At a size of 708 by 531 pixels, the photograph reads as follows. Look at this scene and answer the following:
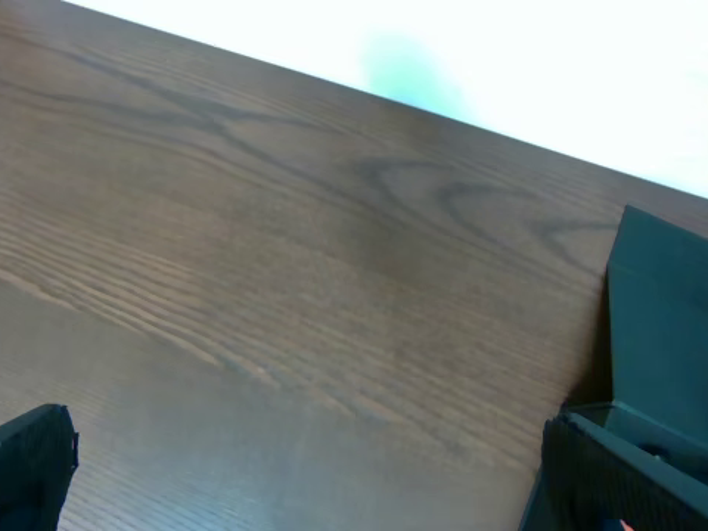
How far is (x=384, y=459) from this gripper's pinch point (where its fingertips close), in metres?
0.375

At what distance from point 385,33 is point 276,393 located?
0.374 m

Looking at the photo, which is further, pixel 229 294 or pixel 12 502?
pixel 229 294

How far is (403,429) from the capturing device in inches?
17.71

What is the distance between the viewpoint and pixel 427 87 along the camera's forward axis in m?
0.541

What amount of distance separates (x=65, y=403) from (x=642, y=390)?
1.660 feet

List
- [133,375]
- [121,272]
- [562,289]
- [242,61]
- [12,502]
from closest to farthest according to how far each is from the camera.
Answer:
[12,502] → [133,375] → [121,272] → [562,289] → [242,61]

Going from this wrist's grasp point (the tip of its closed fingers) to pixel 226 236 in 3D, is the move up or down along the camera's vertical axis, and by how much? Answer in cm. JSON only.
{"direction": "up", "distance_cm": 6.4}

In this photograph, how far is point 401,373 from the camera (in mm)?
467

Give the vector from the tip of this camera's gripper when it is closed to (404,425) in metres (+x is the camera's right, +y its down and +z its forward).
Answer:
(0.056, 0.115, 0.356)

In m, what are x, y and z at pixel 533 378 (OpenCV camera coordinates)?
(0.171, 0.109, 0.478)

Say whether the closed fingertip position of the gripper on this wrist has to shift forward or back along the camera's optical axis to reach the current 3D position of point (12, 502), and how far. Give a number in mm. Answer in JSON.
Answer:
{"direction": "back", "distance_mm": 19}

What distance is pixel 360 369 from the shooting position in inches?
18.26

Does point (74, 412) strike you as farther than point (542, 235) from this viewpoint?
No

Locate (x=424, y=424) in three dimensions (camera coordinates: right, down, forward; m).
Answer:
(0.064, 0.148, 0.453)

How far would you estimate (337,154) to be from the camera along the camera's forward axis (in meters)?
0.541

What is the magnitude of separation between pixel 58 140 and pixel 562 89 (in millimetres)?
541

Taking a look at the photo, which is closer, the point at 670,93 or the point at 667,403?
the point at 667,403

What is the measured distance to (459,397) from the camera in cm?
46.5

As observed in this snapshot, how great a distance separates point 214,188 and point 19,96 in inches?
10.55

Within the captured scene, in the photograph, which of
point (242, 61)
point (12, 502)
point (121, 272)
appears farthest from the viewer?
point (242, 61)

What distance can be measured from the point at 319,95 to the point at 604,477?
0.546m

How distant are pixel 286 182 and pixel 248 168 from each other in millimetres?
46

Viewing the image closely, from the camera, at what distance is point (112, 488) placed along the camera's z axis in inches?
16.00

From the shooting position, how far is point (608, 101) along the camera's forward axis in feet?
1.591

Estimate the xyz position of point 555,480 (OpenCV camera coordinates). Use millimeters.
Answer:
(38, 41, 95)

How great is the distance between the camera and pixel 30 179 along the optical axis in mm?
495
